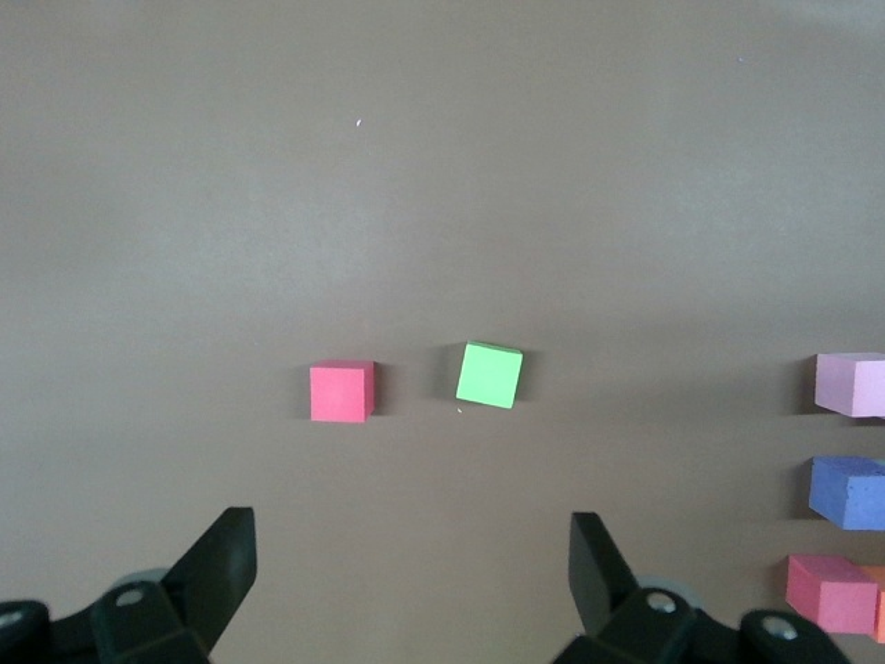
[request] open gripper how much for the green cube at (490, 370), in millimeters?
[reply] 60 mm
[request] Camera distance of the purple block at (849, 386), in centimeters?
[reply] 56.1 cm
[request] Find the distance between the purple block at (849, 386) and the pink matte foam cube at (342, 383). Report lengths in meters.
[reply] 0.539 m
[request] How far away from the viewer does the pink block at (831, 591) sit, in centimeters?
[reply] 57.7 cm
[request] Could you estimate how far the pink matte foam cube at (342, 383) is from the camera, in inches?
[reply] 22.7 in
